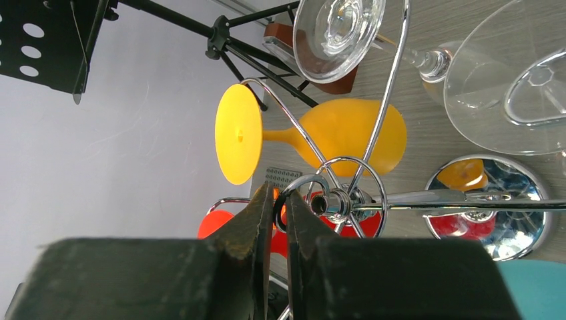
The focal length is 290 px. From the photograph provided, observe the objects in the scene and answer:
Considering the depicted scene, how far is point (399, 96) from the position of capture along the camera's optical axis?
52.0 centimetres

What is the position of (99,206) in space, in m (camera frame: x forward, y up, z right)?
(0.668, -0.106, -0.433)

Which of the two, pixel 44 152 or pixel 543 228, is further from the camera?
pixel 44 152

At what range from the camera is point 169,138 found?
2.485ft

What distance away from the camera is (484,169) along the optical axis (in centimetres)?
39.6

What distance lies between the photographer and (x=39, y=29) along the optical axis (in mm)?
394

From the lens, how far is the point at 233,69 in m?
0.610

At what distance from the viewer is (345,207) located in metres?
0.153

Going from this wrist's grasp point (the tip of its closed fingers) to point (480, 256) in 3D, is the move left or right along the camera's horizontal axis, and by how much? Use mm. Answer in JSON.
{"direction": "right", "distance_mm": 26}

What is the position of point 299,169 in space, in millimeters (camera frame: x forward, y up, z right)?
(692, -21, 35)

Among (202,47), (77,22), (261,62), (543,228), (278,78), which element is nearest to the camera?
(543,228)

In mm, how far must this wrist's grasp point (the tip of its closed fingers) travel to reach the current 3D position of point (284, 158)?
592

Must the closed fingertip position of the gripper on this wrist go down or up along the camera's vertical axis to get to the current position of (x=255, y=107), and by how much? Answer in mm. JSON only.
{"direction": "up", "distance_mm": 57}

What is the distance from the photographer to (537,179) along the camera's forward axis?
35.6 centimetres

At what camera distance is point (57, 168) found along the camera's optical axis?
61.3 cm

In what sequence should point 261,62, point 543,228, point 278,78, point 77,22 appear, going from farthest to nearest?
point 261,62 > point 278,78 > point 77,22 > point 543,228

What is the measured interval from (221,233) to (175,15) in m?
0.475

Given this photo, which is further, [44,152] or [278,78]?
[44,152]

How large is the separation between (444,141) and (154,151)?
0.652m

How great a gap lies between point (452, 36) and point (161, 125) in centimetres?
66.4

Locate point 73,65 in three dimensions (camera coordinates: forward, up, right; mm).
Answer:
(446, 150, -330)

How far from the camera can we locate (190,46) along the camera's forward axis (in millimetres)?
774

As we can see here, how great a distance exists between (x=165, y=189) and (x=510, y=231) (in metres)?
0.723

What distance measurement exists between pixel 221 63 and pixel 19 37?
1.594ft

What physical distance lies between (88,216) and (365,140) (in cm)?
67.2

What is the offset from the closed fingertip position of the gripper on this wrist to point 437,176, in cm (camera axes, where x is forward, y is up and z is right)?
(29.5, -0.7, 24.0)
